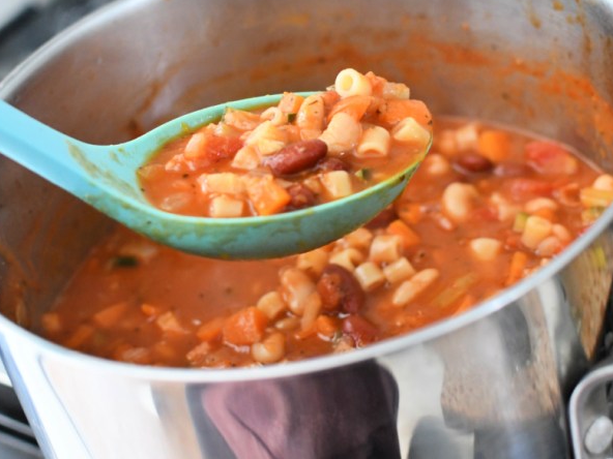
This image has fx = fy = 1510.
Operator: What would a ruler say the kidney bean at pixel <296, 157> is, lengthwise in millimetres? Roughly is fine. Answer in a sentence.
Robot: I make the kidney bean at pixel <296, 157> about 16 millimetres.
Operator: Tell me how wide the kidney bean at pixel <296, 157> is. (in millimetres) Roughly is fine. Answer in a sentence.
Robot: That'd be about 7 millimetres.
